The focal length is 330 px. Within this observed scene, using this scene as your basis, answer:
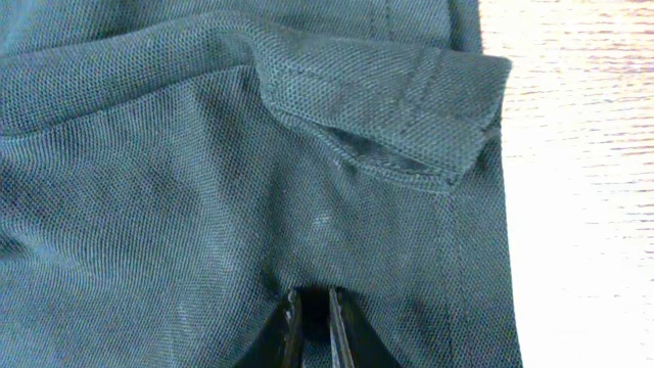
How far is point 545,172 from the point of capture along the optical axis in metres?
0.094

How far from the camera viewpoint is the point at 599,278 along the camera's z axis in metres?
0.095

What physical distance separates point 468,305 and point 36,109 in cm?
12.9

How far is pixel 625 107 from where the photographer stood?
0.092 meters

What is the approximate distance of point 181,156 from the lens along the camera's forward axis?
0.092m

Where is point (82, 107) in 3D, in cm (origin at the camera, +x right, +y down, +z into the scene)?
(-6.5, -2.0, 8.9)

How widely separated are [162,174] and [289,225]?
1.51 inches

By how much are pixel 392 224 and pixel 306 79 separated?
0.046 metres

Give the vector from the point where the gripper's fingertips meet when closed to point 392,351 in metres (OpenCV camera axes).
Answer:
(0.020, 0.014, 0.000)

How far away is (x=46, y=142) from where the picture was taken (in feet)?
0.293

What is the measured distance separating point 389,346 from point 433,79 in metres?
0.074

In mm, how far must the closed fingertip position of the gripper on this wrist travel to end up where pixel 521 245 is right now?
60

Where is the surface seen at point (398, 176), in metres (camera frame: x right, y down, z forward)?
(0.020, -0.002, 0.089)

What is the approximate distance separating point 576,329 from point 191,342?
0.368 feet

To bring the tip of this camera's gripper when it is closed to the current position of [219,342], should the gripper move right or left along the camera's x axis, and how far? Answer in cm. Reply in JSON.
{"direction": "left", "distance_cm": 3.0}

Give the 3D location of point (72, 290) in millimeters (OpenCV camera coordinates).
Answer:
(-73, 31, 95)

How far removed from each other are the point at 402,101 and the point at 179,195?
65 millimetres

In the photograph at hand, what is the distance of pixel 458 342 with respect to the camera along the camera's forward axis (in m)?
0.093

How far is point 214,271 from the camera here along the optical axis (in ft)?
0.304

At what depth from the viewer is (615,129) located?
0.092m

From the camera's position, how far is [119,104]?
3.55 inches
